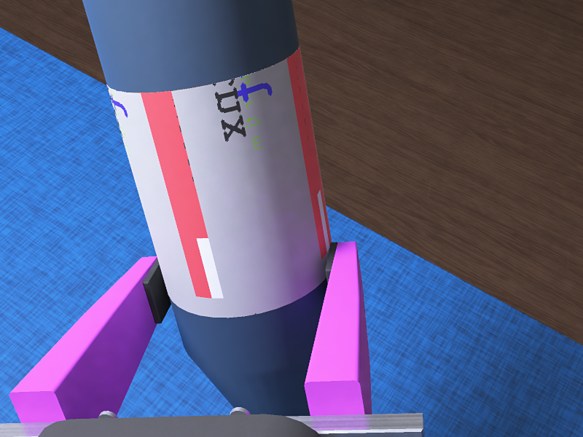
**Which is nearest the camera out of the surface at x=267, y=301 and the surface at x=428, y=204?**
The closer one is the surface at x=267, y=301.

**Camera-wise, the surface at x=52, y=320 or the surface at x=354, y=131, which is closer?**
That's the surface at x=52, y=320.

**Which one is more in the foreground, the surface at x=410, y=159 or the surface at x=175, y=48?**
The surface at x=175, y=48, it seems.

